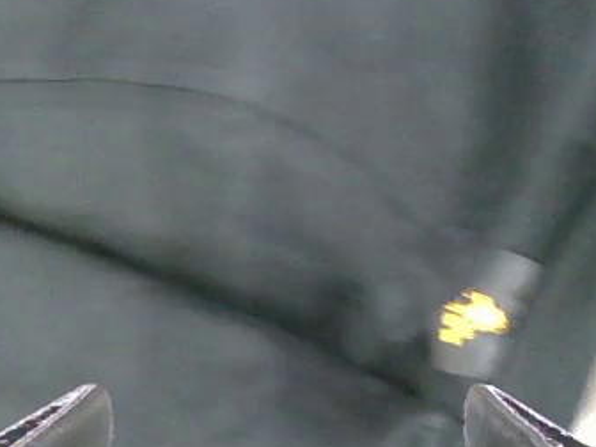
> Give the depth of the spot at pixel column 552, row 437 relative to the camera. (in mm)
108 mm
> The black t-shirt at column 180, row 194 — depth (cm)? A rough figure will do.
23 cm
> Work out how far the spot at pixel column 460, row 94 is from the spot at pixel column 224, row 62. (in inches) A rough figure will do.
3 in
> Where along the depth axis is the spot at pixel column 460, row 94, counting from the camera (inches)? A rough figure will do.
9 in
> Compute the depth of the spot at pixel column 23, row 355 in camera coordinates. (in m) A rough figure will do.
0.23 m
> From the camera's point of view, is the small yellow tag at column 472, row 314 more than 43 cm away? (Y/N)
N
